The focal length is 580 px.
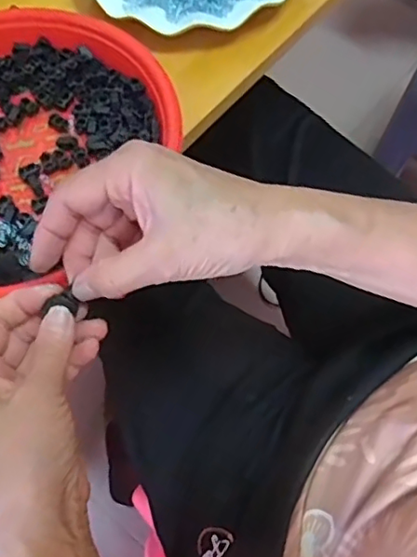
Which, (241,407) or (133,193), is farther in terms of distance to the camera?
(241,407)

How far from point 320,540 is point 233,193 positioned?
7.70 inches

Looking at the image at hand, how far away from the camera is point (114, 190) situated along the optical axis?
0.967 feet

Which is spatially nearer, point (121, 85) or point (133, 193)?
point (133, 193)

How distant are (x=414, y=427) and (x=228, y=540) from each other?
0.533ft

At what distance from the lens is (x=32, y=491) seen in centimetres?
25.9

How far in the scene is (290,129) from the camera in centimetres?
57.3

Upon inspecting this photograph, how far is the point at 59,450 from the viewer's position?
27.2 centimetres

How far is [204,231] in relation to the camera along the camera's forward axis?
0.28 metres

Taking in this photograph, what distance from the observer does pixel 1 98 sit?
1.496 ft

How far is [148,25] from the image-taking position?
0.47 meters

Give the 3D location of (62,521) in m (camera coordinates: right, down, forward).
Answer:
(-0.070, 0.117, 0.266)

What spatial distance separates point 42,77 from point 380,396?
1.116ft

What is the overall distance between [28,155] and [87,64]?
0.282 feet

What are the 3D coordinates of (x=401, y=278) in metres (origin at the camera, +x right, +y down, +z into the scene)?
(0.106, 0.002, 0.318)

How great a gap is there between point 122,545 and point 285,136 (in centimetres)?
58.2

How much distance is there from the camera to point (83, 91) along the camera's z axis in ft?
1.48

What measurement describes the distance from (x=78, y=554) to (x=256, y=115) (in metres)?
0.43

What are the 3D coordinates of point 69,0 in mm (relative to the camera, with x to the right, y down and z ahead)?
(-113, -221, 498)

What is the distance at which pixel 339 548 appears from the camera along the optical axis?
11.33 inches
